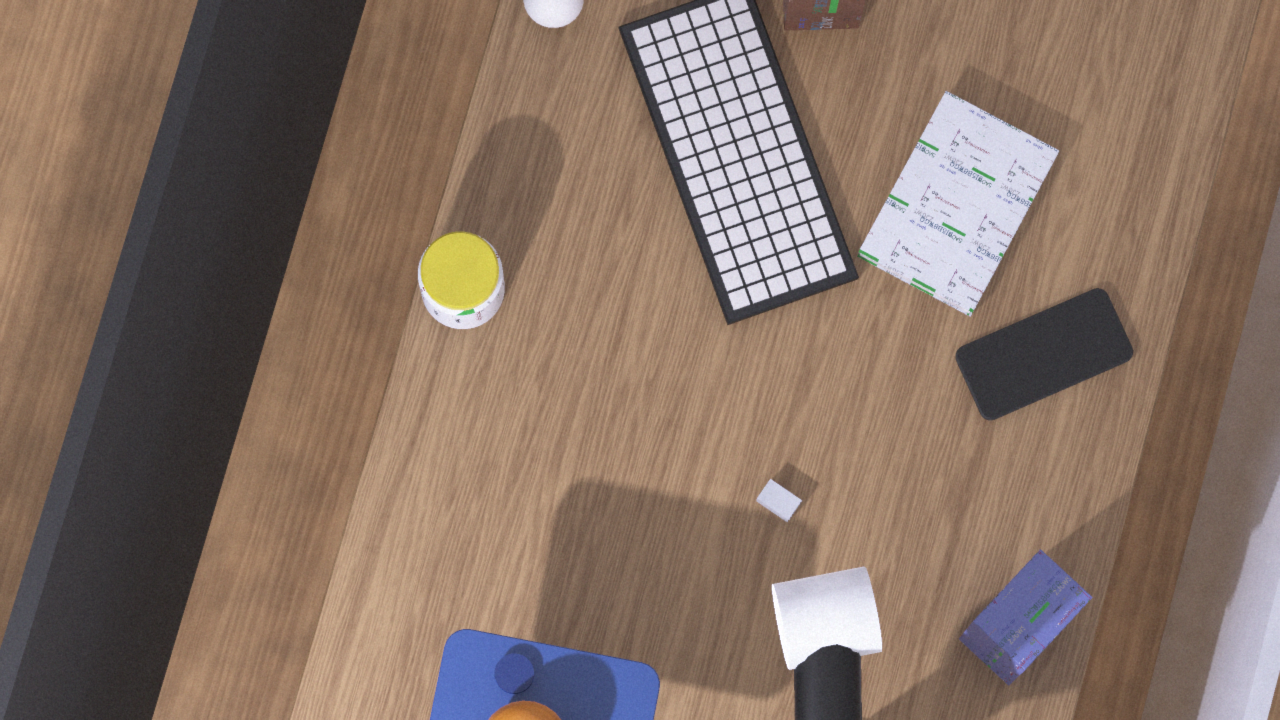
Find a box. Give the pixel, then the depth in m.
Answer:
[1025,617], 3.804 m

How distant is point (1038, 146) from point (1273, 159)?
76.7 cm

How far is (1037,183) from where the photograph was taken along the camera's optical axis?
4.006 m

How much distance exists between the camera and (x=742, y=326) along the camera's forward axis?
4.004m

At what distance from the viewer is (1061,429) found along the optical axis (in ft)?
13.093

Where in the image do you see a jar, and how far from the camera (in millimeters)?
[461, 280], 3909 millimeters

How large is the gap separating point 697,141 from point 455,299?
0.289m

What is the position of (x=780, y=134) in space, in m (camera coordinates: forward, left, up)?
(4.017, -0.131, 0.211)

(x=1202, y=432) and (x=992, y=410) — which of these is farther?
(x=1202, y=432)

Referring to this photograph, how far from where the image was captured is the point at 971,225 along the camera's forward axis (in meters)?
3.999

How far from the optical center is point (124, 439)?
3.862m

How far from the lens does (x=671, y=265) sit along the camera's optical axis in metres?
4.013

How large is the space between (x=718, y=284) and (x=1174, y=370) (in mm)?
846

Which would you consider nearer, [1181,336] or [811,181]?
[811,181]

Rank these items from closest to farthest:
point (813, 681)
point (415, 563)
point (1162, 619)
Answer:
point (813, 681) → point (415, 563) → point (1162, 619)

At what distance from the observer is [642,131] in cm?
403.4

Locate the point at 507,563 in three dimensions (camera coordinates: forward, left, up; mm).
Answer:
(3966, 122, -188)

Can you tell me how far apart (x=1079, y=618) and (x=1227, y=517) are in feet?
1.307

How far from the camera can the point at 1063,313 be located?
13.125 feet
